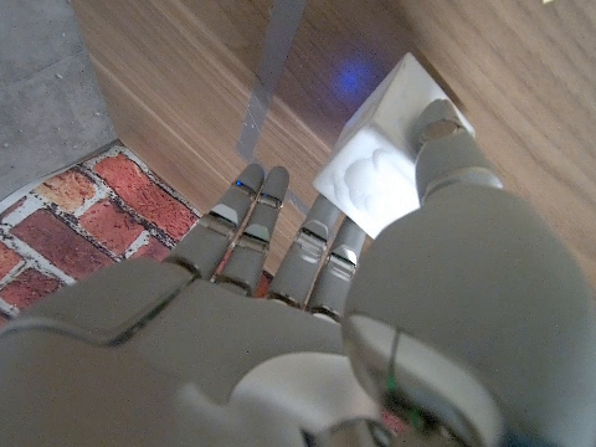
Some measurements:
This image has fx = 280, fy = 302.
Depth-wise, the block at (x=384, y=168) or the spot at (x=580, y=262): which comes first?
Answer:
The nearer one is the block at (x=384, y=168).
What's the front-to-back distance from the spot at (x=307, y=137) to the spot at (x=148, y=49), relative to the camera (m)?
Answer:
Around 0.048 m deeper.
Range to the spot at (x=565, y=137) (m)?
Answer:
The depth is 0.131 m.
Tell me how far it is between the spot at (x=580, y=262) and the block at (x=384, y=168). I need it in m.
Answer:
Around 0.161 m, point to point.
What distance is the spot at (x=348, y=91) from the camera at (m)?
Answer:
That's 0.185 m.
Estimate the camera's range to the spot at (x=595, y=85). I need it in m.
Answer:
Its depth is about 0.113 m.
